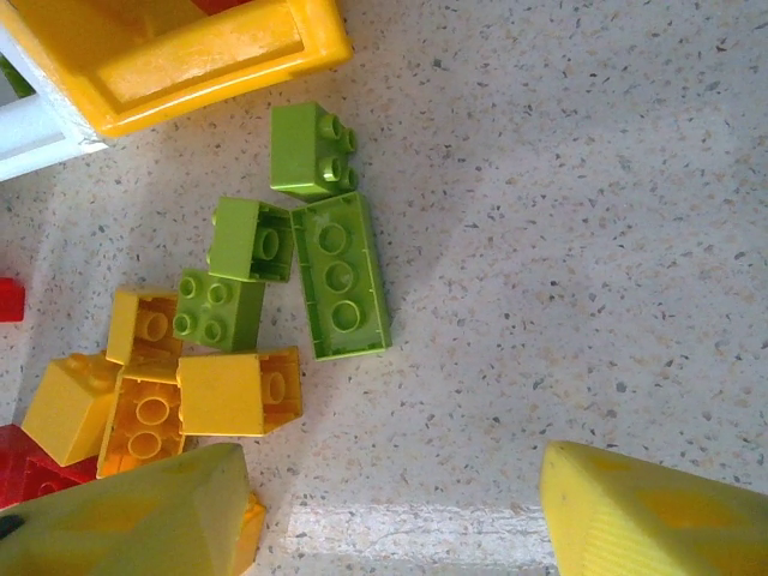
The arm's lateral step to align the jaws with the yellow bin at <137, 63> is 10 centimeters to the left.
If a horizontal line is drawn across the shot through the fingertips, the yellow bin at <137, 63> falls above it.
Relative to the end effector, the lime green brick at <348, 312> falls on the left.
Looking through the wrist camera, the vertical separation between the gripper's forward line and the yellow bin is 7 centimeters up.
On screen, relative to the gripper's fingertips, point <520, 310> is higher.
